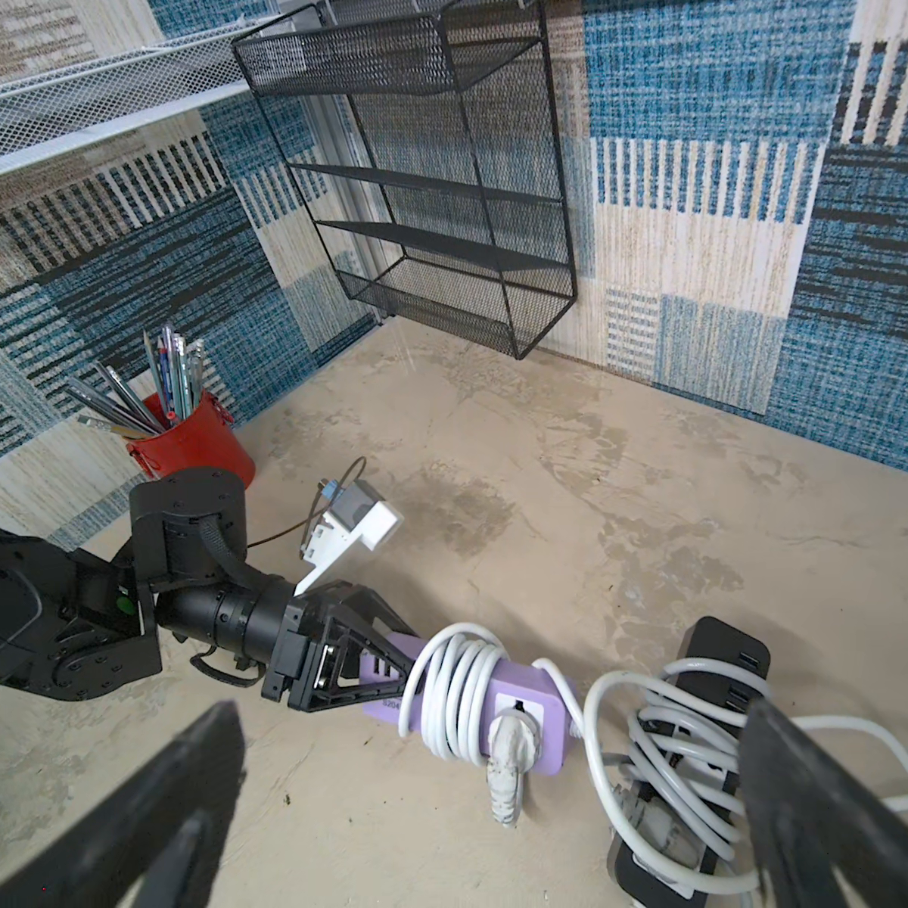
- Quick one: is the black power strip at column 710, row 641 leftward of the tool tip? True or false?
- False.
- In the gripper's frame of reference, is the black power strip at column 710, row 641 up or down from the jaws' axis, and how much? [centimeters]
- Down 17.7 centimeters.
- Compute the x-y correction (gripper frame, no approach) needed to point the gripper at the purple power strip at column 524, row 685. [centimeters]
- Right 1.9 centimeters / down 19.5 centimeters.
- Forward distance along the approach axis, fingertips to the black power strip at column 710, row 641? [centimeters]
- 19.6 centimeters.
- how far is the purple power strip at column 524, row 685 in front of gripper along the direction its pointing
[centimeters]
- 17.6 centimeters.
